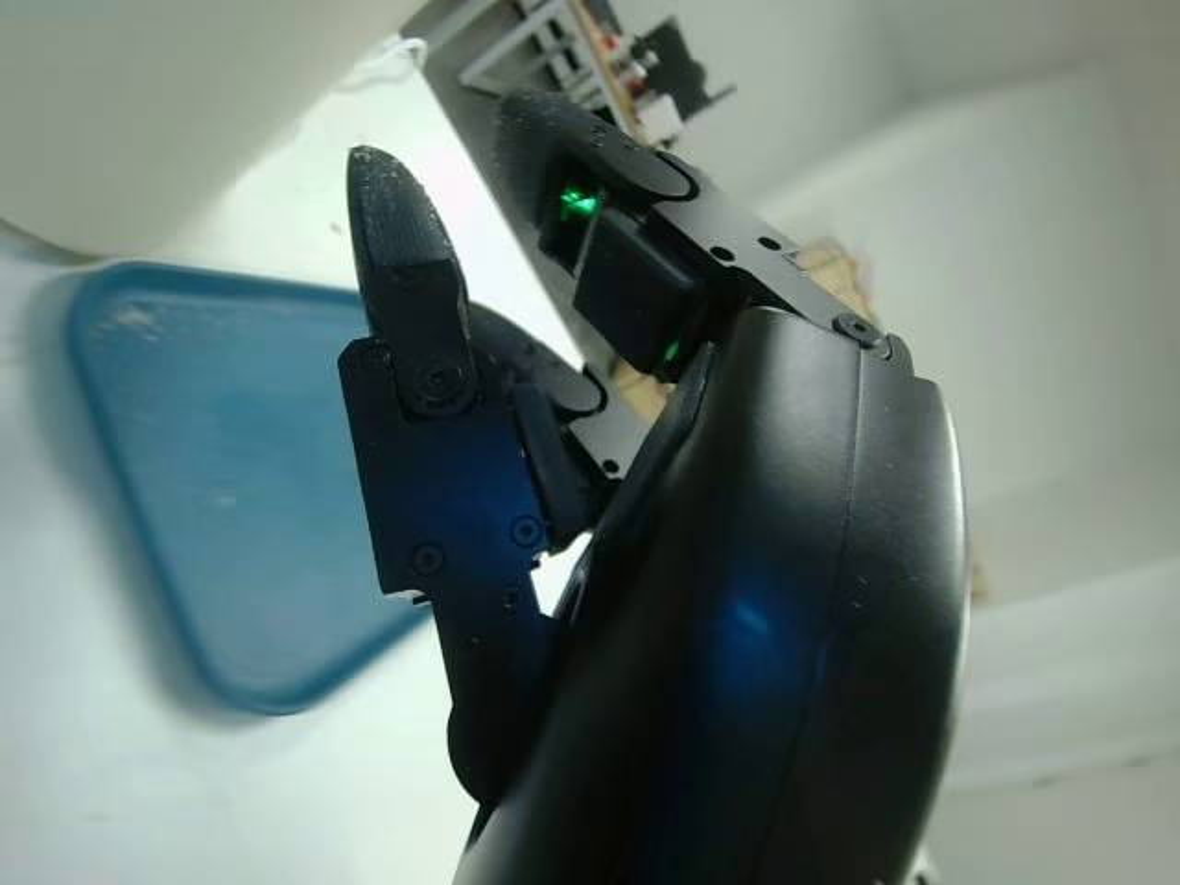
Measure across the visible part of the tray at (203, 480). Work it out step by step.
True size ≈ 17.2 cm
Edge pixels: (202, 271), (296, 711)
Apparent size = √((296 − 202)² + (711 − 271)²) = 450 px
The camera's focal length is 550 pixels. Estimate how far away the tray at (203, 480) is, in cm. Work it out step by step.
Distance from the camera = focal length × true size ÷ apparent size = 550 × 17.2 ÷ 450 = 21.0 cm
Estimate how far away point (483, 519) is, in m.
0.08
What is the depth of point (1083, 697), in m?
2.86
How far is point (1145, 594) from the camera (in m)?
2.80
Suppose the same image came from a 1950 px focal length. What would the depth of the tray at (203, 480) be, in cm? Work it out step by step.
Distance from the camera = focal length × true size ÷ apparent size = 1950 × 17.2 ÷ 450 = 74.5 cm
